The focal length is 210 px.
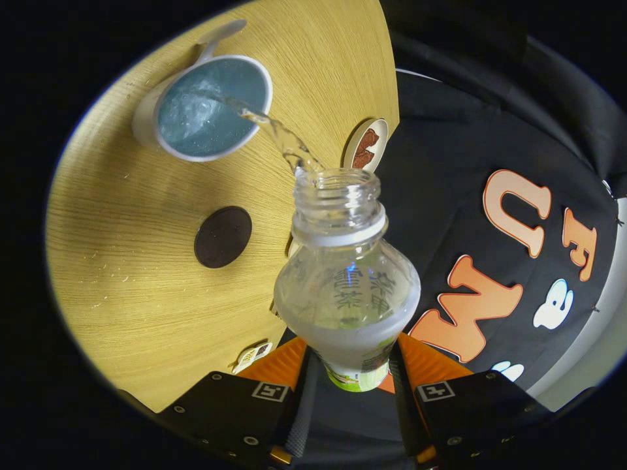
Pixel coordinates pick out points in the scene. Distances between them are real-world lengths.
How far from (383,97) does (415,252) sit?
517mm

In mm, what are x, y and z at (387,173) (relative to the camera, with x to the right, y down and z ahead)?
(238, -237, 656)

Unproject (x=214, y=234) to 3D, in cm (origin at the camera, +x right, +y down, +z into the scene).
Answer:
(-13.3, -0.3, 26.4)

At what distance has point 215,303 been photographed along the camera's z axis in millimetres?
335

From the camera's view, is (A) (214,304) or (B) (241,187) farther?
(A) (214,304)

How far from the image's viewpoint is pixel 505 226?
48.4 centimetres

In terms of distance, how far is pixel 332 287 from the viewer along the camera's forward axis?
7.7 cm

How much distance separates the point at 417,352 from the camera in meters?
0.092

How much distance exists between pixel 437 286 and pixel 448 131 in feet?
2.137

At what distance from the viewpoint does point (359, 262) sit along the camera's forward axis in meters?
0.077

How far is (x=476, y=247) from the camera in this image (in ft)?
1.688

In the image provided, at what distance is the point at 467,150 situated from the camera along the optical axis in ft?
1.848

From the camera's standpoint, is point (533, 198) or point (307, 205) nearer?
point (307, 205)

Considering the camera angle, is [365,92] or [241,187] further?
[365,92]

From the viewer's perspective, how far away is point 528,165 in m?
0.458

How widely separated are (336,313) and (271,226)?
320mm

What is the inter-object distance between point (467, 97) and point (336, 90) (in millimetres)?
804

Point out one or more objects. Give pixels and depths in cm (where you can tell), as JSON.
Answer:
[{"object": "bottle", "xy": [347, 287], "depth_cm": 7.5}, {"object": "cup", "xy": [213, 108], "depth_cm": 13.8}, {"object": "dark round coaster", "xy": [223, 236], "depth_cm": 28.1}, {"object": "wooden table", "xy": [121, 273]}]
